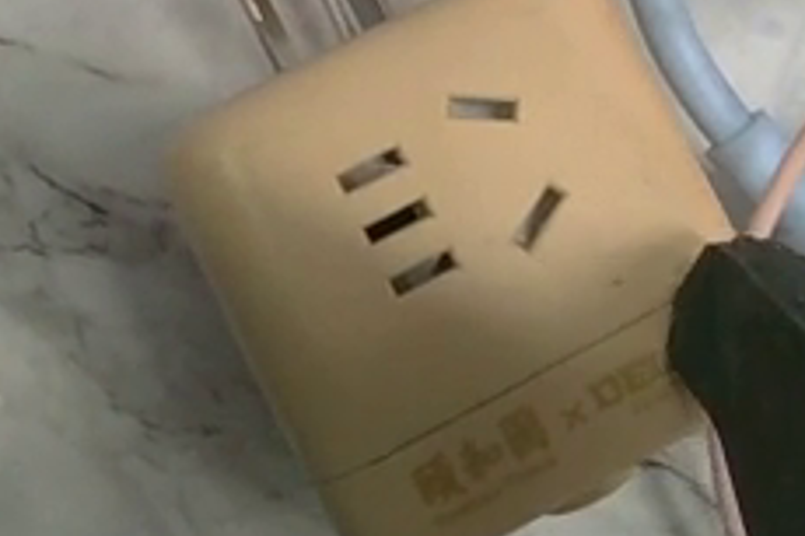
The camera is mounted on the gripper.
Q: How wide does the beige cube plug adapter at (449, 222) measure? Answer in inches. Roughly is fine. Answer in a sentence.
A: Measured across, the beige cube plug adapter at (449, 222) comes to 2 in.
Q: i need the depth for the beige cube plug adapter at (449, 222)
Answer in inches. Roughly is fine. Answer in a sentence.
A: The distance from the camera to the beige cube plug adapter at (449, 222) is 6 in.
